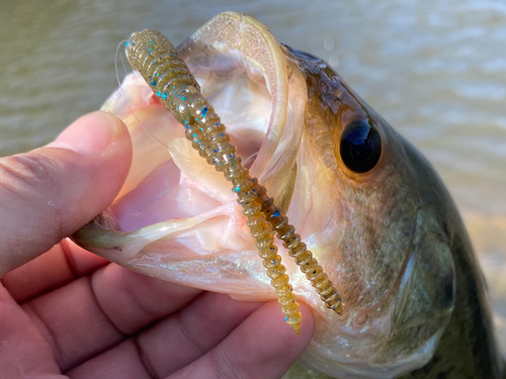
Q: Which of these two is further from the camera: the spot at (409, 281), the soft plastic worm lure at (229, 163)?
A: spot at (409, 281)
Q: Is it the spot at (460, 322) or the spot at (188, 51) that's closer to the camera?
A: spot at (188, 51)
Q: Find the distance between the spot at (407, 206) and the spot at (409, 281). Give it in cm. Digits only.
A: 2.9
